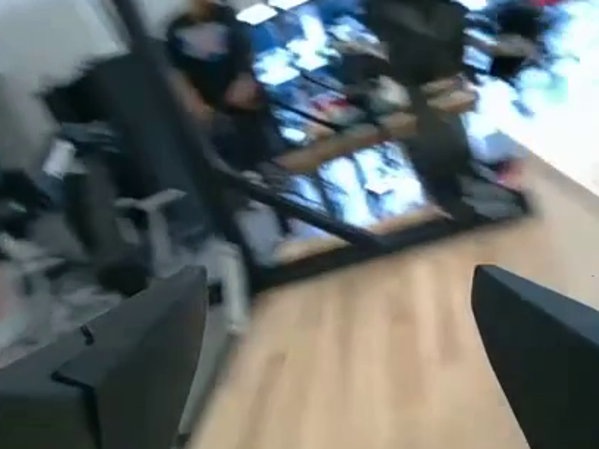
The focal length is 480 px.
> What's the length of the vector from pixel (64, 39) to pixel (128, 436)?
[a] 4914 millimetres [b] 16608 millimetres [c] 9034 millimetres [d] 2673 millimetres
[a]
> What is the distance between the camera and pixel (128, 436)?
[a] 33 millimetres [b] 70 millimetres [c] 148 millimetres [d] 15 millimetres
[b]
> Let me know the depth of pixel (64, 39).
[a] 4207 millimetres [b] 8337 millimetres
[a]
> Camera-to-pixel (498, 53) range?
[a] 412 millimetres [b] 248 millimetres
[a]
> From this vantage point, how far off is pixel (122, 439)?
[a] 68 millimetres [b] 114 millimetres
[a]
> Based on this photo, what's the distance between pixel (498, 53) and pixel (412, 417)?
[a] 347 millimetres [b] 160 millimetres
[a]
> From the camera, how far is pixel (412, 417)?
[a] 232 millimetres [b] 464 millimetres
[b]
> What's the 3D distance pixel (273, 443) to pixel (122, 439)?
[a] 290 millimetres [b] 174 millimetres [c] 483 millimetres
[c]
